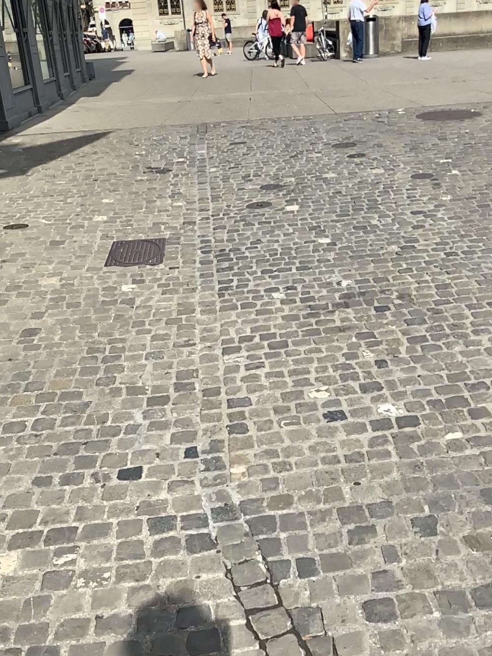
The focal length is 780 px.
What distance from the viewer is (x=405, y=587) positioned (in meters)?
2.15

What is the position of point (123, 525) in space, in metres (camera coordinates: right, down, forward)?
(-0.40, 0.64, 2.53)

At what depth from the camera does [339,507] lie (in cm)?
252

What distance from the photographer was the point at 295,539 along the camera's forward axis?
2401 millimetres

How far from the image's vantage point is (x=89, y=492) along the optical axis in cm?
271

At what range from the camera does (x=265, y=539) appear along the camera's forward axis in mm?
2415

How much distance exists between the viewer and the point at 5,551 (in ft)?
7.98

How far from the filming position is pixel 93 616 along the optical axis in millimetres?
2138

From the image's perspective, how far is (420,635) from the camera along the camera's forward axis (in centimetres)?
199

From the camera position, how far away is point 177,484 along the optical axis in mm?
2723
